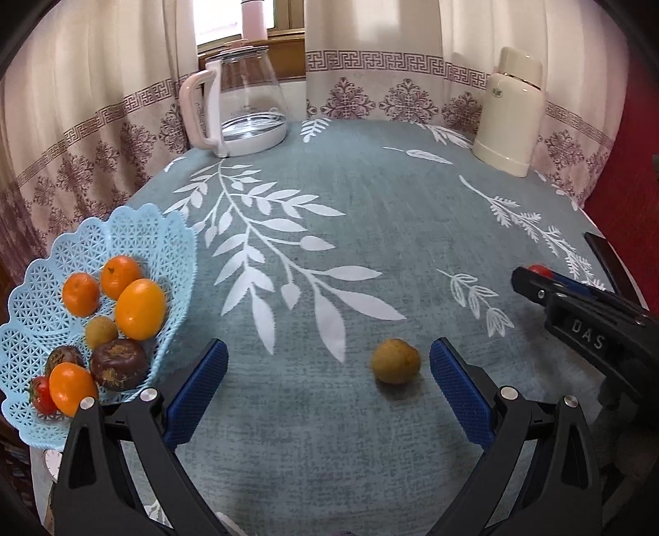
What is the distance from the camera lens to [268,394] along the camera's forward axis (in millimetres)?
127

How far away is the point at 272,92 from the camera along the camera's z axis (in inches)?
14.24

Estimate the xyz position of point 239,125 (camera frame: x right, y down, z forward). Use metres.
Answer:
(-0.151, -0.251, 0.369)

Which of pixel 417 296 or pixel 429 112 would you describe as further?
pixel 429 112

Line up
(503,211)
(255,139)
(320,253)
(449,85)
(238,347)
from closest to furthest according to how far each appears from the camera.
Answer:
(238,347), (320,253), (503,211), (255,139), (449,85)

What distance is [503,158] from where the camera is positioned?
13.43 inches

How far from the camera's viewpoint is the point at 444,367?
0.306ft

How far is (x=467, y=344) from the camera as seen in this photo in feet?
0.480

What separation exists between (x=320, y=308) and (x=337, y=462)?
0.100 m

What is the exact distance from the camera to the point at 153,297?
5.58 inches

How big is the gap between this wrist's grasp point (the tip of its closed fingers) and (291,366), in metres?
0.032

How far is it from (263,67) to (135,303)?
40.2 cm

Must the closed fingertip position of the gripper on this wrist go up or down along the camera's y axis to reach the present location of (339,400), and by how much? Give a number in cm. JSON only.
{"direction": "down", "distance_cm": 3.6}

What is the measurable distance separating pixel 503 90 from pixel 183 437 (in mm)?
539

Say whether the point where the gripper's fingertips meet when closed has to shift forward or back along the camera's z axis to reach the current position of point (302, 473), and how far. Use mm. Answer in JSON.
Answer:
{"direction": "back", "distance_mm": 35}

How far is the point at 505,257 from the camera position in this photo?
20.2 centimetres

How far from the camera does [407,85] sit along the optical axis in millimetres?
463

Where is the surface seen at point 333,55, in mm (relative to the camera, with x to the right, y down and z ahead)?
(14, -469, 405)

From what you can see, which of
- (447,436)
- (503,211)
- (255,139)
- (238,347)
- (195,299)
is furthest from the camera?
(255,139)

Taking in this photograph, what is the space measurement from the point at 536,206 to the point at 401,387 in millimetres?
344

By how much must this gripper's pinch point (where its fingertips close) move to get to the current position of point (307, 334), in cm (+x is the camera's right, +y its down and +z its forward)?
(-1.2, 0.5, 2.6)

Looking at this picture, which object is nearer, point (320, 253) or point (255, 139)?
point (320, 253)

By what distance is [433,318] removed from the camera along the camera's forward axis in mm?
163

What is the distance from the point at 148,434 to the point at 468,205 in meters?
0.327

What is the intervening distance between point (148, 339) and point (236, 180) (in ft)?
0.744

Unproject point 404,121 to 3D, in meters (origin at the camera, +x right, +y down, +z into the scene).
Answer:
(0.194, -0.374, 0.537)

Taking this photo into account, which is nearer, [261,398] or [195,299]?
[261,398]
